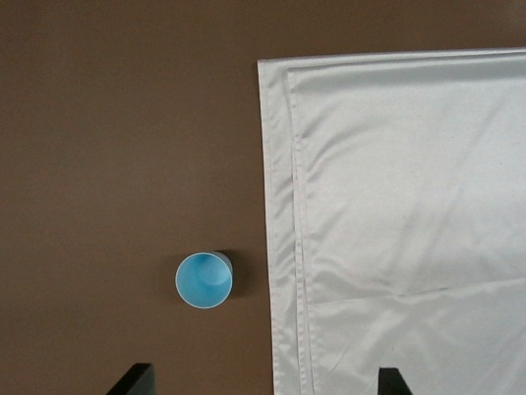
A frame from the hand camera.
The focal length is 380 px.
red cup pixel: No red cup in this image.
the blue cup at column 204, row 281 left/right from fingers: Left by 12.3 centimetres.
